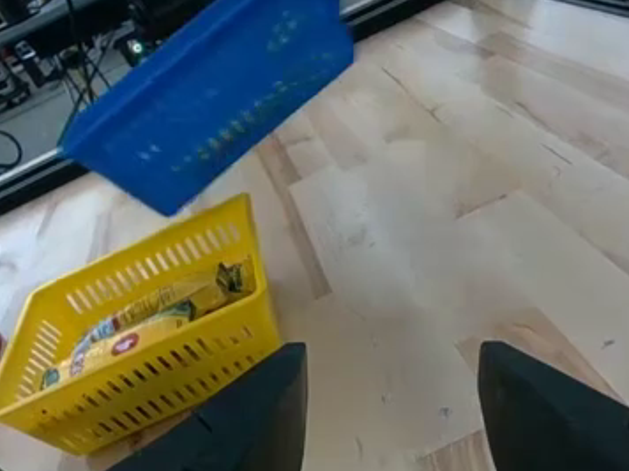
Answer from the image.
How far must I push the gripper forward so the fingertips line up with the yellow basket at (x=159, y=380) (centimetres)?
around 15.2cm
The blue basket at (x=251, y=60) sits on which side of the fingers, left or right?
left
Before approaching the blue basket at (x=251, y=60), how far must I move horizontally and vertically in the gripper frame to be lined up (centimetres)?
left 5.3cm / up 5.3cm
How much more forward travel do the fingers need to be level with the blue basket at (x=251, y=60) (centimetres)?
around 17.7cm
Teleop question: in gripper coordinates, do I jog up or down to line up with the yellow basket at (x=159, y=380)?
down
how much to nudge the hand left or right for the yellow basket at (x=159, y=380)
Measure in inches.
left 4.1in
